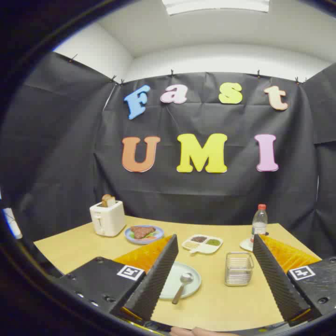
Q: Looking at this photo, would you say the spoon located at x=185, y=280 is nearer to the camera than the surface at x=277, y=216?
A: Yes.
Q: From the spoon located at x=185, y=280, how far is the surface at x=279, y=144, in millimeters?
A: About 1070 mm.
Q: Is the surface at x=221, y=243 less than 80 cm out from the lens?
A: Yes.
